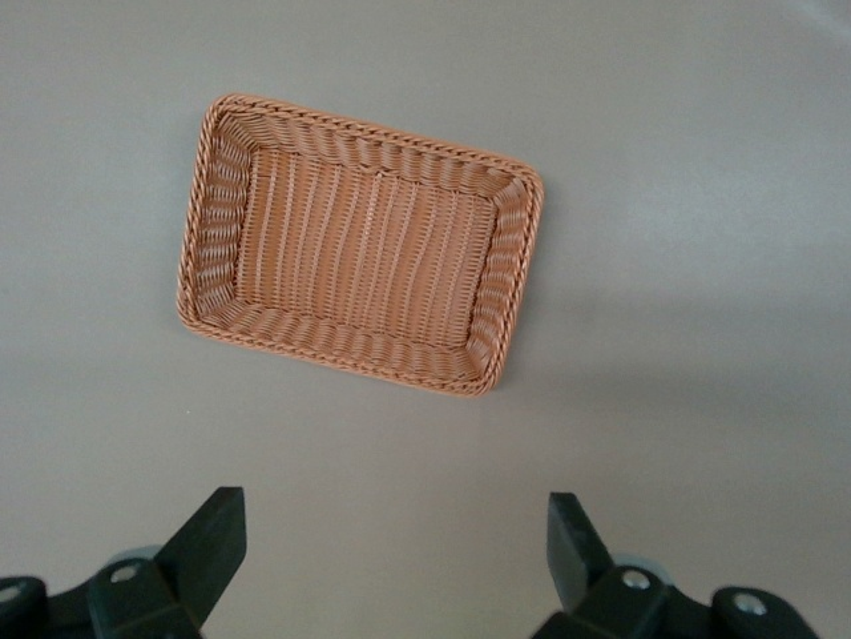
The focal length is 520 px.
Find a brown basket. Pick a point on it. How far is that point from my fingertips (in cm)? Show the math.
Where the fingertips would meet: pixel (397, 520), depth ≈ 16.4 cm
Brown basket: pixel (353, 245), depth ≈ 57.2 cm
Forward = object depth - fingertip depth = 57.2 - 16.4 = 40.8 cm
Right of the fingertips ≈ -7.5 cm
Down from the fingertips ≈ -15.0 cm
Straight-line distance = √(forward² + right² + down²) = √(40.8² + (-7.5)² + (-15.0)²) = 44.1 cm
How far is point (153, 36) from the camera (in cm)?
54.3
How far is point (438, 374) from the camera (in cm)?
54.4
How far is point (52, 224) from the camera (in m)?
0.570
